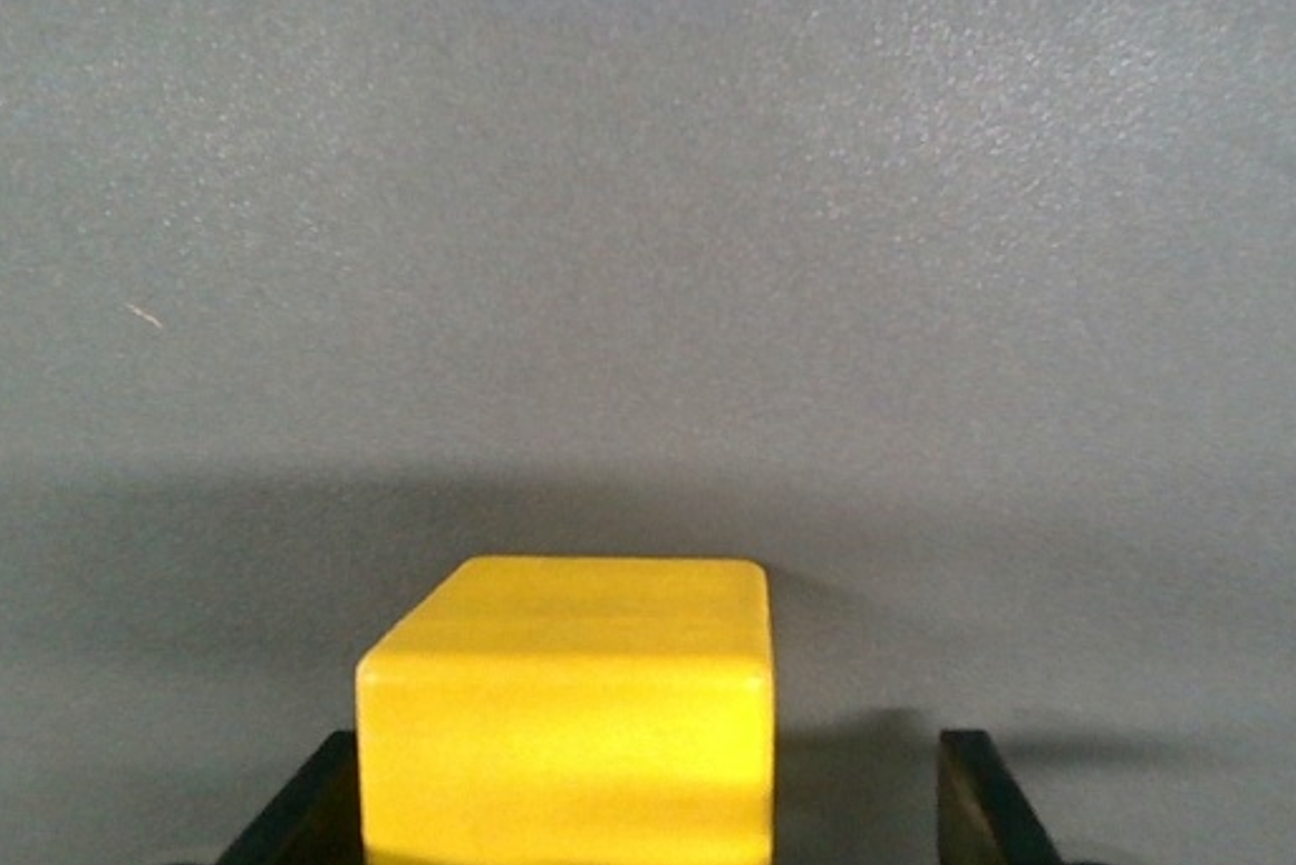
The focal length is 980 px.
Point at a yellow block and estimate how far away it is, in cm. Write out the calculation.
Location: (566, 709)
Endpoints: (364, 790), (770, 790)
Size in the image = 770 − 364 = 406 px
Real size ≈ 4.6 cm
Distance = focal length × real size / size in the image = 980 × 4.6 / 406 = 11.1 cm
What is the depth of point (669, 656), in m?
0.114
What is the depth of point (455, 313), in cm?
15.9
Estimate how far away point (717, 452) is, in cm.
16.0
